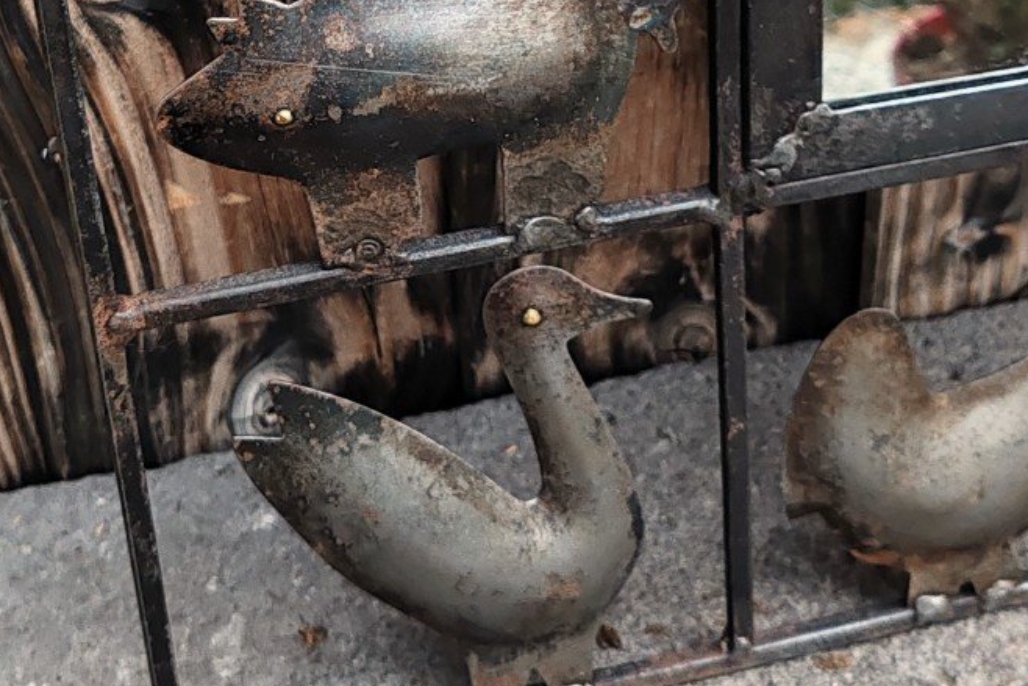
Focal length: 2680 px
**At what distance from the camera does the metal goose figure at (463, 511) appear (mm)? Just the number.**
568

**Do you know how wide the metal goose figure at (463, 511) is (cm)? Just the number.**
8.8

